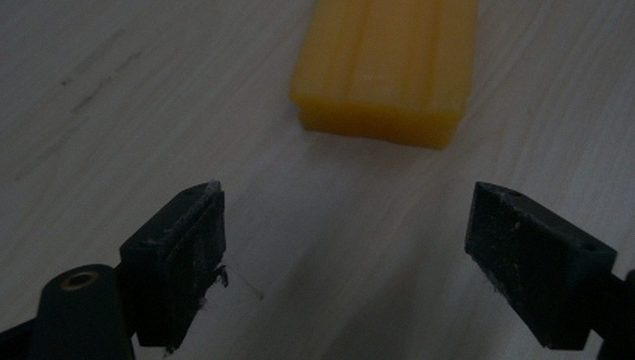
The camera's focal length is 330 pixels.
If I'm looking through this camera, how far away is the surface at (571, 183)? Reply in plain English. About 0.133 m.
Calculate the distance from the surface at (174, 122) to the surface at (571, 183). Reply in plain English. My estimate is 0.189 m.
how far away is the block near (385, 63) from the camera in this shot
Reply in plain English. Maybe 0.131 m.
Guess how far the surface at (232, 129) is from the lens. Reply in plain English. Depth: 0.167 m.
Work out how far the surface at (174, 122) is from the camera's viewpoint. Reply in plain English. It's 0.174 m away.
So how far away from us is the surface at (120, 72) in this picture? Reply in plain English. About 0.194 m.
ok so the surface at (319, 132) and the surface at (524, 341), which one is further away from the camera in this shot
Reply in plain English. The surface at (319, 132) is further.
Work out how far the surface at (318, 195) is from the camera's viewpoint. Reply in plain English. Depth: 0.147 m.
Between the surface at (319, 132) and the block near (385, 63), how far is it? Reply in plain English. 0.045 m
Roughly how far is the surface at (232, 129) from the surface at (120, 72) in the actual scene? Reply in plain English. 0.089 m or so.
